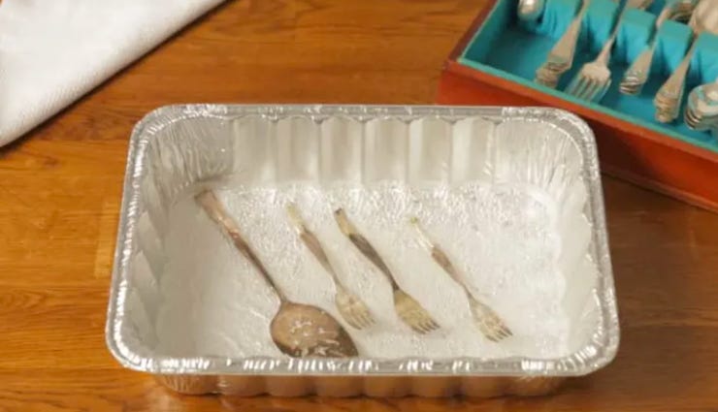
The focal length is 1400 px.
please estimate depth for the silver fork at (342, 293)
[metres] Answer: ~1.014 m.
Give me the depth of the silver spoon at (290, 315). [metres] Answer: ~0.994 m.
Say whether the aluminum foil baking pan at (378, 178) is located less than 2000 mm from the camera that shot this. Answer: Yes.
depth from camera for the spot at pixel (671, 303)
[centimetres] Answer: ~100.8 cm.
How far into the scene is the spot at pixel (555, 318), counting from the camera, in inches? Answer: ~39.4 in.
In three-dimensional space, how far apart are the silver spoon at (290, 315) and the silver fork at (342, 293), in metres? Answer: ~0.044 m.
